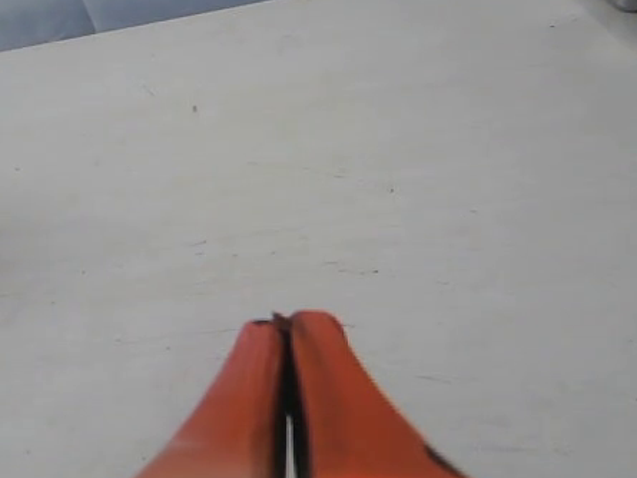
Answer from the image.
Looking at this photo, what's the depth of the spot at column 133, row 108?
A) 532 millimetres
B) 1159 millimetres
A

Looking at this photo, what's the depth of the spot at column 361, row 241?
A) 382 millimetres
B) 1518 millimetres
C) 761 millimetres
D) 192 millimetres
A

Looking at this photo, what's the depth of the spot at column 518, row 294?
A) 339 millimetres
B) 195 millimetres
A

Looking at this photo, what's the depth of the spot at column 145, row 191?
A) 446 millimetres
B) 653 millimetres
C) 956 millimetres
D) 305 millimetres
A

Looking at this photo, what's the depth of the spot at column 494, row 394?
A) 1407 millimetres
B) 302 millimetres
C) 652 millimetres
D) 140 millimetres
B

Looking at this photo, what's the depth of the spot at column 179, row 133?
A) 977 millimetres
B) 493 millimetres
B

